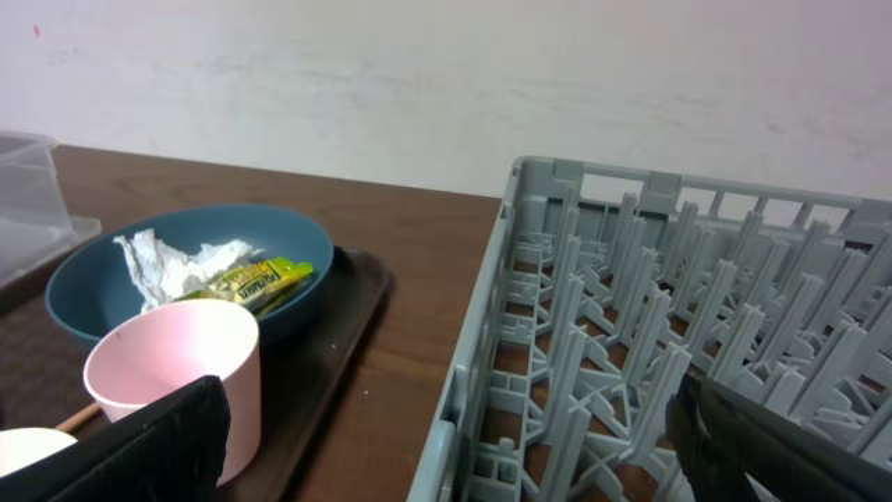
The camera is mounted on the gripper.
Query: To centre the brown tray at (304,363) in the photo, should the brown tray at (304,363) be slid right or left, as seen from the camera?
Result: right
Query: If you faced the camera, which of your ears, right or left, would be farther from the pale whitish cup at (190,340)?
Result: left
